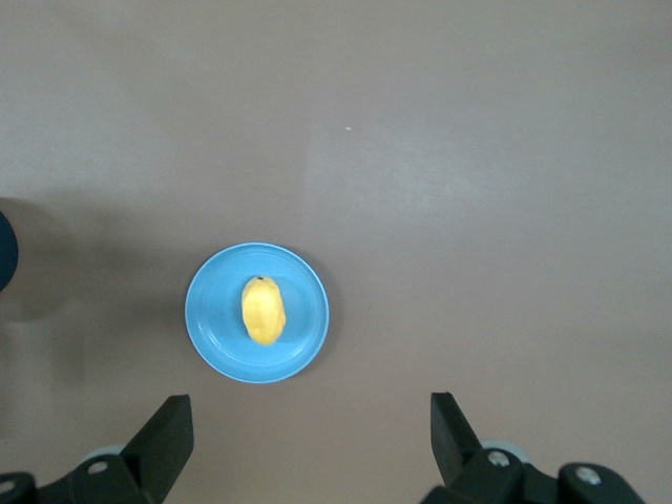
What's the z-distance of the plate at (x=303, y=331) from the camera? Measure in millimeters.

576 millimeters

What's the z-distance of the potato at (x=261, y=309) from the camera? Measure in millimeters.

516 millimeters

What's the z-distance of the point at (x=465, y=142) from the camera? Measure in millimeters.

556 millimeters

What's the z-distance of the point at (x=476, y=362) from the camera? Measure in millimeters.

587 millimeters

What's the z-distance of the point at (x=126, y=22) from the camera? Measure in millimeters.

540 millimeters

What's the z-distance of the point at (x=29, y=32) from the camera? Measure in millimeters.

542 millimeters

